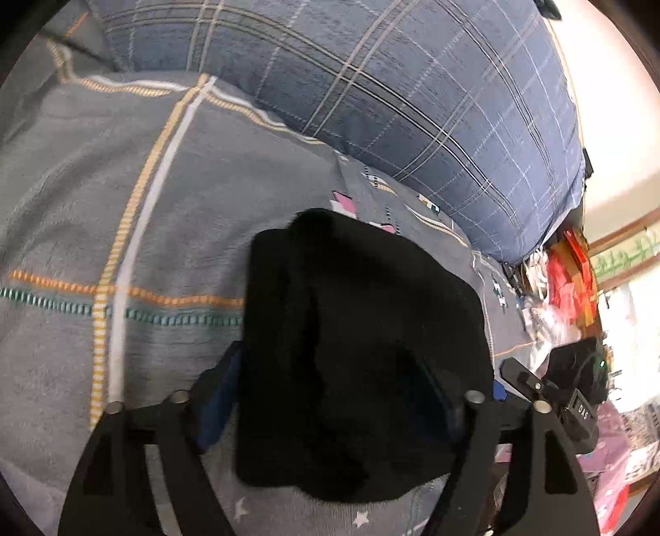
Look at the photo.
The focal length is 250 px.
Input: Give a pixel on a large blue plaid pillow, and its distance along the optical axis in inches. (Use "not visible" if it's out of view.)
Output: (x=413, y=91), 9 inches
